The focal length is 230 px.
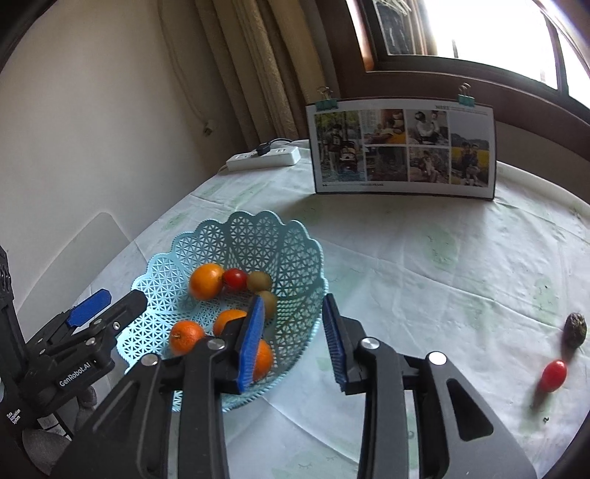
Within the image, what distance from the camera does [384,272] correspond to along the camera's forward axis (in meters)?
0.216

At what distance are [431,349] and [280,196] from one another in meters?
0.313

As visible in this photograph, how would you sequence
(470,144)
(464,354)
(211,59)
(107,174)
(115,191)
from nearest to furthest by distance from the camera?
(464,354), (470,144), (107,174), (115,191), (211,59)

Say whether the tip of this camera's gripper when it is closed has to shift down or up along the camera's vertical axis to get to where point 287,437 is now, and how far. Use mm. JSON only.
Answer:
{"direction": "down", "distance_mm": 108}

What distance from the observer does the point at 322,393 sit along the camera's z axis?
14.5cm

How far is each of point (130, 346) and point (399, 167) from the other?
0.396 metres

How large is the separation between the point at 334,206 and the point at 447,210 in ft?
0.534

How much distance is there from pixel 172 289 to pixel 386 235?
26.4cm

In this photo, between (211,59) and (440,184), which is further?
(211,59)

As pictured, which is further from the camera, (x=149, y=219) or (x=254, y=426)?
(x=149, y=219)

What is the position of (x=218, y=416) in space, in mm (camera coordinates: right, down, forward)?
(-21, 50, 49)

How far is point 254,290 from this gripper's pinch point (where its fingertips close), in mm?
96

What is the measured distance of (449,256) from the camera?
0.668 feet

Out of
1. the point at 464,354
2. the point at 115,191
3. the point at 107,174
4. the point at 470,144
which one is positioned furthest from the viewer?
the point at 115,191

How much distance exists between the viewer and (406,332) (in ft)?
0.534

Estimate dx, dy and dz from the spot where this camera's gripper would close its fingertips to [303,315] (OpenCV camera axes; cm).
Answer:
(0.7, 2.1, 4.6)

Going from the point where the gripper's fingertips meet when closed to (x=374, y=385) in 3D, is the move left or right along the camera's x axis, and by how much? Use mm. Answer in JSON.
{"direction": "right", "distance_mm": 24}

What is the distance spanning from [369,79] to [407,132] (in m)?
0.493

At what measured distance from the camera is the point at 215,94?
27.57 inches

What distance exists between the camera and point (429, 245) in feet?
0.732

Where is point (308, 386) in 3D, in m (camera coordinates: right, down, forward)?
(0.012, 0.112, 0.152)

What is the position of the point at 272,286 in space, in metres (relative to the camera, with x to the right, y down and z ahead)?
(-0.021, 0.044, 0.230)

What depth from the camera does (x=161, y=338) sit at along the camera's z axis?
0.649ft

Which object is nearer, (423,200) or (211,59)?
(423,200)

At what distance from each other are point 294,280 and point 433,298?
0.135 metres

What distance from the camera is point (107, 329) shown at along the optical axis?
0.100 meters

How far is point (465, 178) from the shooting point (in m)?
0.250
